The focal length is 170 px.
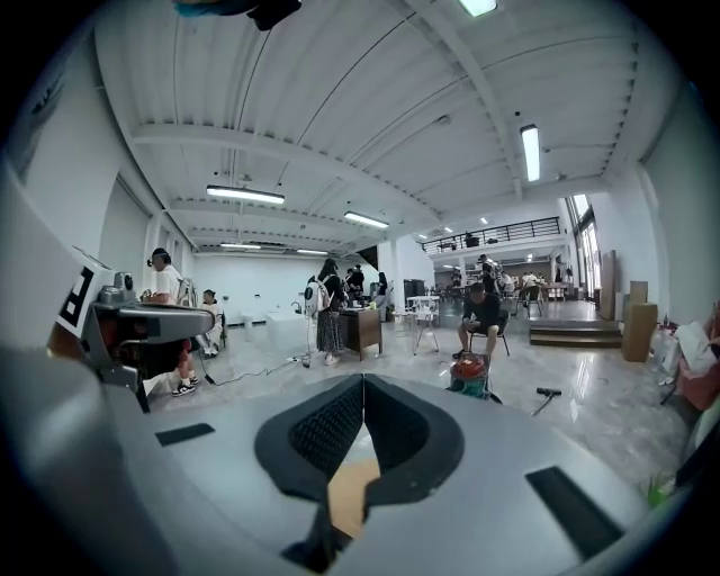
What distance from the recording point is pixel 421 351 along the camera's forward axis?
2.649m

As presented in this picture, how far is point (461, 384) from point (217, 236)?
597.0cm

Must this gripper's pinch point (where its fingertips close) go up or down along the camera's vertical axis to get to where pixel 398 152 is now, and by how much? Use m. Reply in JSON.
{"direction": "up", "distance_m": 1.939}

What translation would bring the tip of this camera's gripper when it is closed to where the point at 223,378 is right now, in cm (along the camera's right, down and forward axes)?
(-183.0, 111.8, 162.2)

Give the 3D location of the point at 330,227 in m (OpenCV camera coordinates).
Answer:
(-0.910, -1.767, 4.621)

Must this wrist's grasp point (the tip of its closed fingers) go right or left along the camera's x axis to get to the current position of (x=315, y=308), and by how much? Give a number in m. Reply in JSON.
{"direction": "left", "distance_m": 0.637}

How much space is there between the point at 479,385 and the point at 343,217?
4174mm

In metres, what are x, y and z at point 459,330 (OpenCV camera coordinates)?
(1.383, 0.571, 2.201)

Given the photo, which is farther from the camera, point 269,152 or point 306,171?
point 306,171

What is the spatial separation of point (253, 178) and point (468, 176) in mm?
3535

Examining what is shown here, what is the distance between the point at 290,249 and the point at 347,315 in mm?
4021

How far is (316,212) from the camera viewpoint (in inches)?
144.10

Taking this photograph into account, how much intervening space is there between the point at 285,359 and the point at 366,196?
3334 millimetres

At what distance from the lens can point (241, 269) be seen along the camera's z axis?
4.832 metres

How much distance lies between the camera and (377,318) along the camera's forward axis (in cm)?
265.9

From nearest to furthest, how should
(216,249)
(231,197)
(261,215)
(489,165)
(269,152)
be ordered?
1. (269,152)
2. (489,165)
3. (231,197)
4. (261,215)
5. (216,249)

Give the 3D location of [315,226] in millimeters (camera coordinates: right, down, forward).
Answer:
(-1289, -1752, 4450)

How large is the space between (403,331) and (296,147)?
4.108 metres

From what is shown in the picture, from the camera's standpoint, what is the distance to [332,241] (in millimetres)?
5547

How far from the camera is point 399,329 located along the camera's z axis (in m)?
4.299

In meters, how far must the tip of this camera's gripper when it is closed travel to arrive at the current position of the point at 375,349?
3.016

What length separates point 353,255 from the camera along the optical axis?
586.4 cm

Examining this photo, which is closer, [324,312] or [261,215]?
[324,312]

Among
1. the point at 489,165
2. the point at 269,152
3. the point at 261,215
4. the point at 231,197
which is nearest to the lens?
the point at 269,152

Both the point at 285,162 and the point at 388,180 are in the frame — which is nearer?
the point at 285,162

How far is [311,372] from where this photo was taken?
2090mm

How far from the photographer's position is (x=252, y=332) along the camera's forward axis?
4375mm
